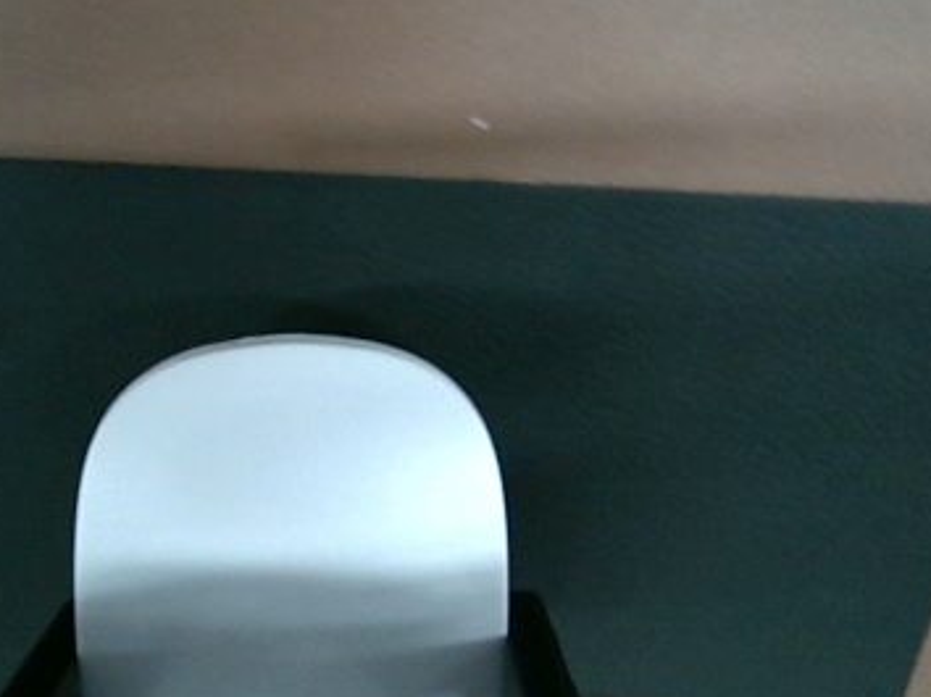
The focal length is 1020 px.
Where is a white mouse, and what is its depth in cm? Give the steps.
Pixel: (293, 514)
Edge pixels: (74, 606), (506, 606)
Span in the image = 506 - 74 = 432 px
Actual span ≈ 5.9 cm
Depth = focal length * actual span / span in the image = 1020 * 5.9 / 432 = 13.9 cm
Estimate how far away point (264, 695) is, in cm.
14.3
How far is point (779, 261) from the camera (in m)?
0.16
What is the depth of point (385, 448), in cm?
13.8
